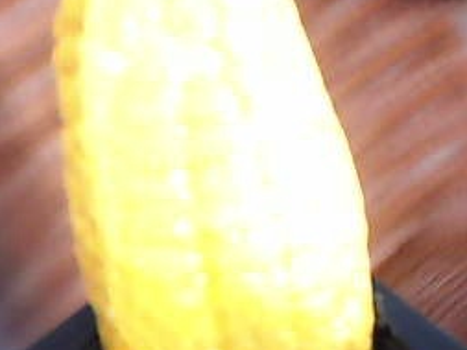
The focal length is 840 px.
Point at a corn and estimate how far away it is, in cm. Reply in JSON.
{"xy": [213, 233], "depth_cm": 11.0}
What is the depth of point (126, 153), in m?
0.110
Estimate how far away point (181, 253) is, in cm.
11.0
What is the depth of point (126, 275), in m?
0.111
